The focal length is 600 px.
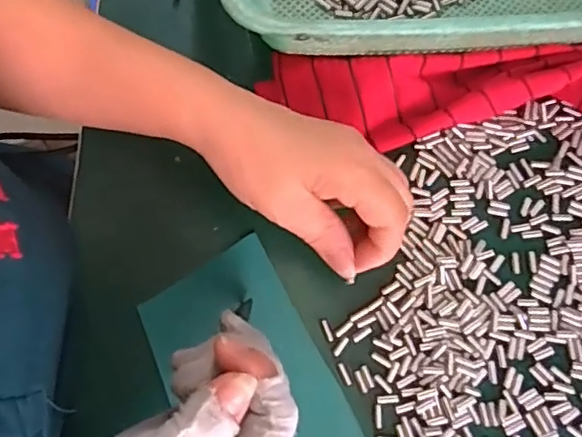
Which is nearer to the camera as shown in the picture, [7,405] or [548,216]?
[7,405]

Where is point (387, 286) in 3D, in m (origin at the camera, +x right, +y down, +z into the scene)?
(0.061, 0.042, 0.394)

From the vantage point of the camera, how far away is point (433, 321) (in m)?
0.388

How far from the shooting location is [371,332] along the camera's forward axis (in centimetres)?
38.7

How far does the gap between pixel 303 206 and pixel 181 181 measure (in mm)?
111

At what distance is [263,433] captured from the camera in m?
0.271

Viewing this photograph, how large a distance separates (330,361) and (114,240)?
6.26 inches

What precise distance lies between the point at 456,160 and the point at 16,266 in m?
0.286

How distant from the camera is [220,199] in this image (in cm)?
40.3

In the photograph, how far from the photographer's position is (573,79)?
1.309ft

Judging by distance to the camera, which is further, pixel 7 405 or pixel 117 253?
pixel 117 253

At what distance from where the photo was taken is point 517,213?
0.408 m

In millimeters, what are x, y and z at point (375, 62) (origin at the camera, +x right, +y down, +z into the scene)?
(57, -107, 401)

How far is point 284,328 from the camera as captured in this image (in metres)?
0.386

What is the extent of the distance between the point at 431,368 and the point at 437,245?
0.076 m

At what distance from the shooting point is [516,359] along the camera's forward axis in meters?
0.388

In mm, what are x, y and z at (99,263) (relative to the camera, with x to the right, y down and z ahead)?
(-126, 28, 387)

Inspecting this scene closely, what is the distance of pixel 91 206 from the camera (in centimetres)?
39.3

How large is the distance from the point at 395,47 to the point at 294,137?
0.123 metres

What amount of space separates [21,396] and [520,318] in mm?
294
